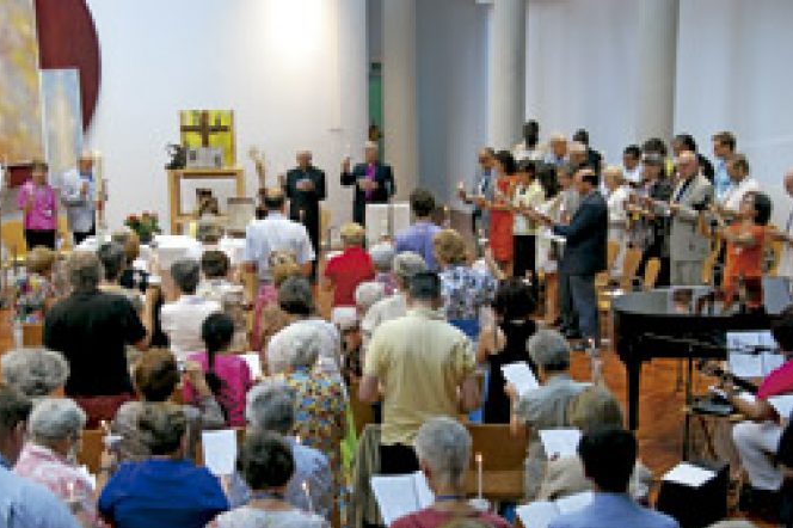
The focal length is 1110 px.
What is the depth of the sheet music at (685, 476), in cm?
525.0
